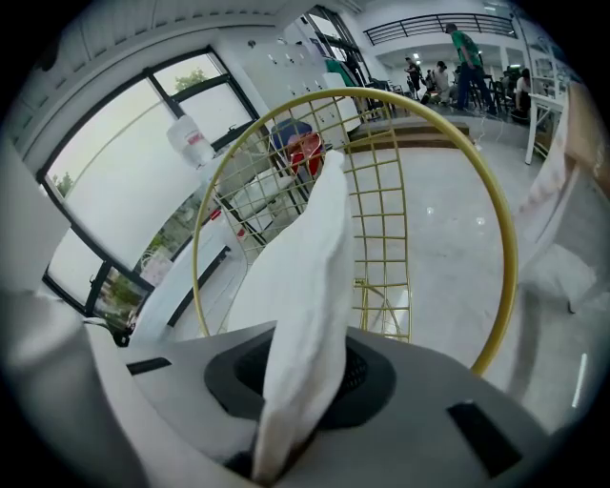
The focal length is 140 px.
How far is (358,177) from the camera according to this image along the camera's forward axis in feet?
4.62

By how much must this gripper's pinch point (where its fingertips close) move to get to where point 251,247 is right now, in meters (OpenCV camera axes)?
(-0.505, -0.068, 1.239)

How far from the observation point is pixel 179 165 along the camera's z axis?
4.034ft

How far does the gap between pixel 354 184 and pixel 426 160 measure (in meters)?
0.85

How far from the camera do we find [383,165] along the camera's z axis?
4.462 ft

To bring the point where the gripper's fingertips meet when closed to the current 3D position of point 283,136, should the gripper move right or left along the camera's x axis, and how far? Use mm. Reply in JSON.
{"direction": "left", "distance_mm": 200}

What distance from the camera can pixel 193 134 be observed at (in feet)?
2.71

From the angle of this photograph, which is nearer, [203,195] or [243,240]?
[243,240]

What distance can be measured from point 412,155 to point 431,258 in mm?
1409

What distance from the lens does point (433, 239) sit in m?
0.65

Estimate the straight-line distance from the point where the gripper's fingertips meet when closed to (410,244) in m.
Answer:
0.86

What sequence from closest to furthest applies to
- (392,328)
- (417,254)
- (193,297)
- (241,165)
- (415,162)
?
1. (392,328)
2. (417,254)
3. (241,165)
4. (415,162)
5. (193,297)

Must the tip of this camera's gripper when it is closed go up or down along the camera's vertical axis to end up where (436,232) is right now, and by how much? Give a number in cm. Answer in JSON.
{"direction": "up", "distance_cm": 15.0}

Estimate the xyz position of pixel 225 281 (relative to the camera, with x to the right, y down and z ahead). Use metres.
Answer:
(-0.773, 0.323, 1.298)

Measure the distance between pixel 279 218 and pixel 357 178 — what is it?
96.1 centimetres

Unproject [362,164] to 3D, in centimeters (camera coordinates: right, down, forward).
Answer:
(73.3, -105.9, 158.1)

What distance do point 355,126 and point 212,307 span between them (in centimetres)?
326.5

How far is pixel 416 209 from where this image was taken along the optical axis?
818mm

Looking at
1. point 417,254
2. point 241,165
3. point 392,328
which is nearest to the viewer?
point 392,328

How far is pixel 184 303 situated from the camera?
1.33 metres

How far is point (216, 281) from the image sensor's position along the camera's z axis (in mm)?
1379

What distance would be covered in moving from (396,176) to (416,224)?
2.219 ft

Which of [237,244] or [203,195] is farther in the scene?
[203,195]

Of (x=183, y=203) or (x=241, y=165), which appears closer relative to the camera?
(x=241, y=165)

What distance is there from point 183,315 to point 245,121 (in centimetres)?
263.4

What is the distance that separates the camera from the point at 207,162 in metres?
1.02

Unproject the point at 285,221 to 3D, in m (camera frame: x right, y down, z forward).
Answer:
(-0.194, -0.284, 1.476)
